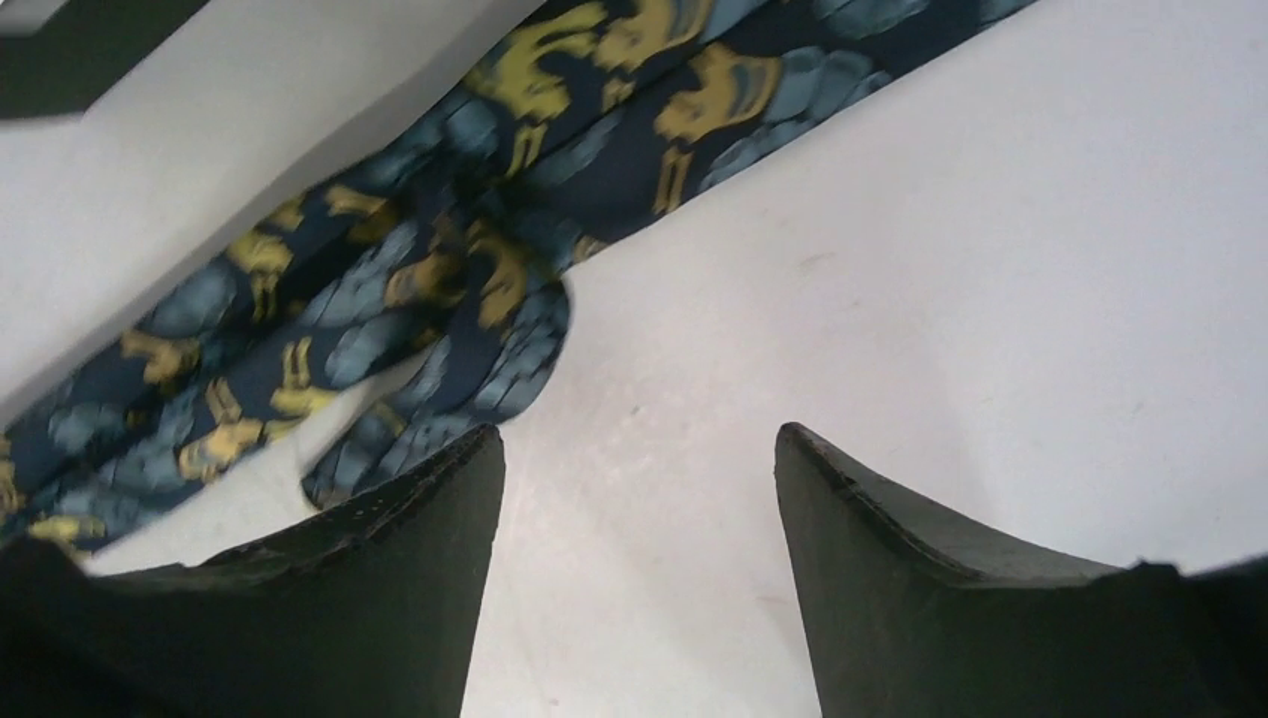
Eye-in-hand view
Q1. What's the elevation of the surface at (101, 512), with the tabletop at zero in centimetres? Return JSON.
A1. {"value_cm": 1.6}

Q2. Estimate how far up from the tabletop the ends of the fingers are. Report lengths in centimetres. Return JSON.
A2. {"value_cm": 7.5}

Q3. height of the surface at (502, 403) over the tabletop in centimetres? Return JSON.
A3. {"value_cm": 4.2}

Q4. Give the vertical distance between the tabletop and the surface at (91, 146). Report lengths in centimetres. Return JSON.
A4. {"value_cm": 0.0}

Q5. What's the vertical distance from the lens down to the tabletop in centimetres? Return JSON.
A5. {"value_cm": 20.2}

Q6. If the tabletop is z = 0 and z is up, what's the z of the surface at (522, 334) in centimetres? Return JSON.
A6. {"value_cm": 4.2}

